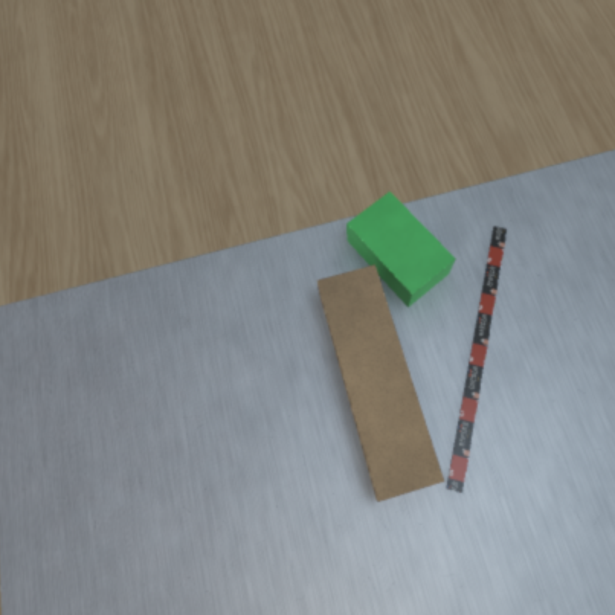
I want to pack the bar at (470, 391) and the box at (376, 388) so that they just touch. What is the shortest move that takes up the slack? 0.8 cm
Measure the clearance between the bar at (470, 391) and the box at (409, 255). 3.6 cm
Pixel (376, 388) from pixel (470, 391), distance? 10.0 cm
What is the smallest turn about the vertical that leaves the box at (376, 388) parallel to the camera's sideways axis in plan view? 76°
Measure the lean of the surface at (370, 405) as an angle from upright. 90°
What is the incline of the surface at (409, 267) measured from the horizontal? 0°
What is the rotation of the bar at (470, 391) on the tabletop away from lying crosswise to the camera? 74°
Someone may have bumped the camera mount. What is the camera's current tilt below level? 72°
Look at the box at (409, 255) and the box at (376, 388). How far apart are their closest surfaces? 0.7 cm
